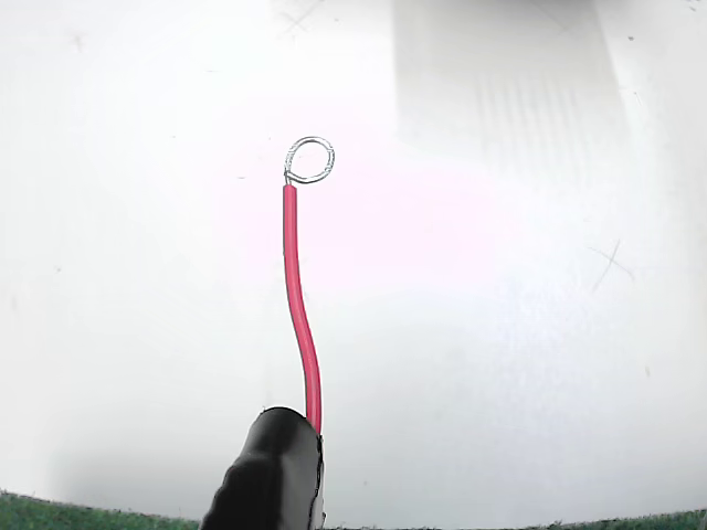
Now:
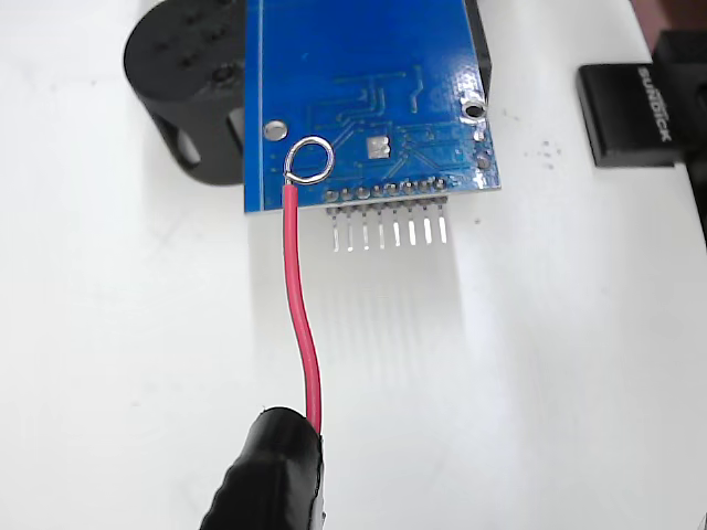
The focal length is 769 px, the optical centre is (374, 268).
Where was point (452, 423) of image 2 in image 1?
[621, 215]
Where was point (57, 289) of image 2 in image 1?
[159, 64]
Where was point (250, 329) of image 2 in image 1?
[392, 104]
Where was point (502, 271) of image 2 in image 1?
[659, 82]
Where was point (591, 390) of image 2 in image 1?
out of view
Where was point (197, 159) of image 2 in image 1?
out of view
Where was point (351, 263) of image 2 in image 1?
[506, 55]
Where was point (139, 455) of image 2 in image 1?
[238, 231]
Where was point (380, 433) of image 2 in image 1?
[542, 218]
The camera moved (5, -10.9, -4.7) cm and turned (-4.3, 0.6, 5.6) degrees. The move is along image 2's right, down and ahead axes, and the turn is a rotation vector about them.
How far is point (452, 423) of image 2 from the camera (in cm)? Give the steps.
Match in image 1: (621, 215)
Lens distortion: too large to triangulate
Depth by eye: about 30.3 cm
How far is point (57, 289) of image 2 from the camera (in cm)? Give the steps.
Match in image 1: (159, 64)
Lens distortion: too large to triangulate
Depth by eye: about 33.9 cm
